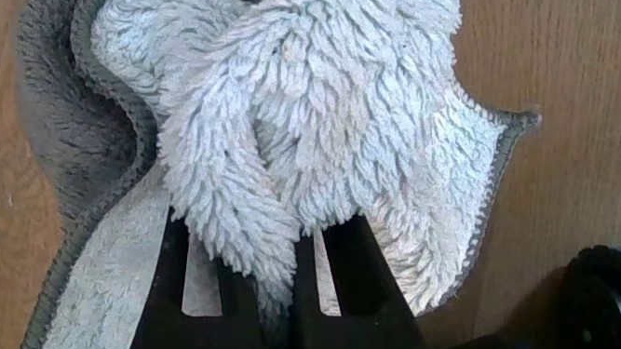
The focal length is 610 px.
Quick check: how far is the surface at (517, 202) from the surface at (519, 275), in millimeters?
About 77 mm, straight-line.

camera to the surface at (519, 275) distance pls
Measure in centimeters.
58.9 cm or so.

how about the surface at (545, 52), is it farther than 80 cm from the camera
No

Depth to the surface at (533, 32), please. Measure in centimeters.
Looks like 48.8 cm.

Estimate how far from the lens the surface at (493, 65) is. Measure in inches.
Close to 19.5 in.

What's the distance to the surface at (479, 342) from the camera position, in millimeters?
Estimated at 546 mm.

